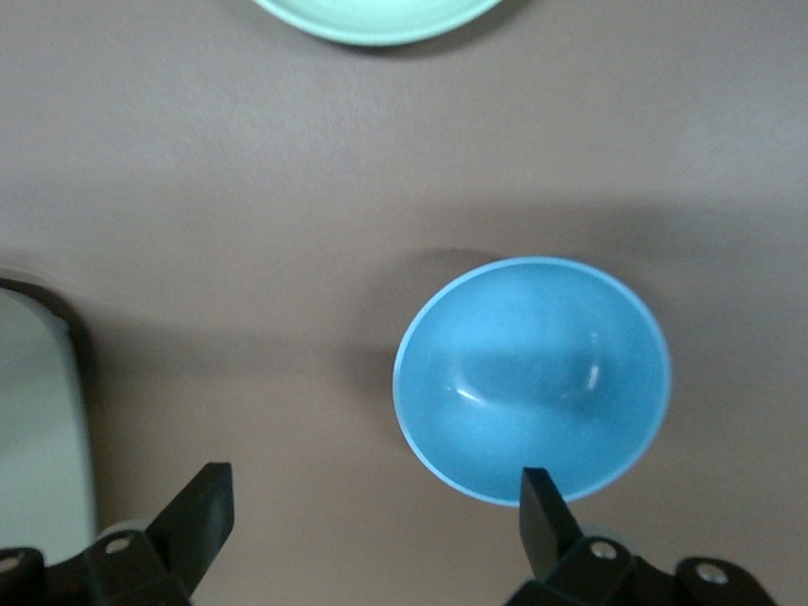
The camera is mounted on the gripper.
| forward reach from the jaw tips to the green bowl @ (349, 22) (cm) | 9.5 |
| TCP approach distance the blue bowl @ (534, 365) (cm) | 13.3 |
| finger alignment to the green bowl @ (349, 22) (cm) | left: 1.9, up: 19.7 |
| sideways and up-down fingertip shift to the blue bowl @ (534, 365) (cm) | right: 8.6, up: 1.6 |
